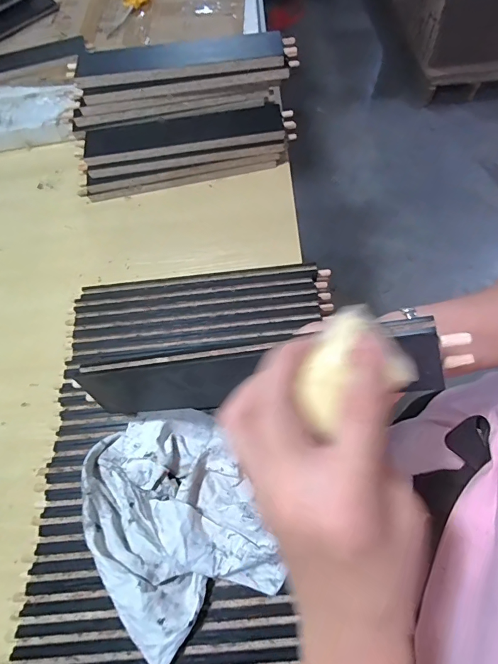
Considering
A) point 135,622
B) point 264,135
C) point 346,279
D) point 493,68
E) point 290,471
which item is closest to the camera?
point 290,471

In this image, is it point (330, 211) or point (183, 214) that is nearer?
point (183, 214)

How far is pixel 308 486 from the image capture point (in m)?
0.177

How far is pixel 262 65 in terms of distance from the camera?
52.7 centimetres

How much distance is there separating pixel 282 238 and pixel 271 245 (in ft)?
0.060

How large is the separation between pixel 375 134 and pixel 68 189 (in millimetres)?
1525

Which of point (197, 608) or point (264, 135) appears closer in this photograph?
point (197, 608)

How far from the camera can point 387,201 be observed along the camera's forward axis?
1617mm

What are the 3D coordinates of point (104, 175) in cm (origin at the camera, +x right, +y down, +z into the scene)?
(-20.9, -22.7, 57.9)

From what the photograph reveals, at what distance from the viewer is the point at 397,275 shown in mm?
1489

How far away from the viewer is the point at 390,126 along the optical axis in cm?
174.3

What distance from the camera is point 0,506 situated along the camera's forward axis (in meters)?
0.478

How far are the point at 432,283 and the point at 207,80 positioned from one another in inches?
48.10

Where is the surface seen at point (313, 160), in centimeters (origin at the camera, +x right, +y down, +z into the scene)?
(26.9, -71.4, 164.4)

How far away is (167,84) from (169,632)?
2.023 feet

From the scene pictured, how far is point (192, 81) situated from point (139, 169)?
0.141 meters

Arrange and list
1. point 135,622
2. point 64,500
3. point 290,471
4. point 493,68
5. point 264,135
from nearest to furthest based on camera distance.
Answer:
point 290,471 → point 135,622 → point 64,500 → point 264,135 → point 493,68

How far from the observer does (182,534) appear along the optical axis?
0.352 m

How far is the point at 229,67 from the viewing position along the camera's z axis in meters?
0.531

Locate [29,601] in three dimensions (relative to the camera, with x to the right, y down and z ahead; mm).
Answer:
(-198, 243, 389)

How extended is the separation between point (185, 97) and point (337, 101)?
1.484 metres

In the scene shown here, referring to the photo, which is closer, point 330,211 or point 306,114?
point 330,211

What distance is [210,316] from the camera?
0.470m
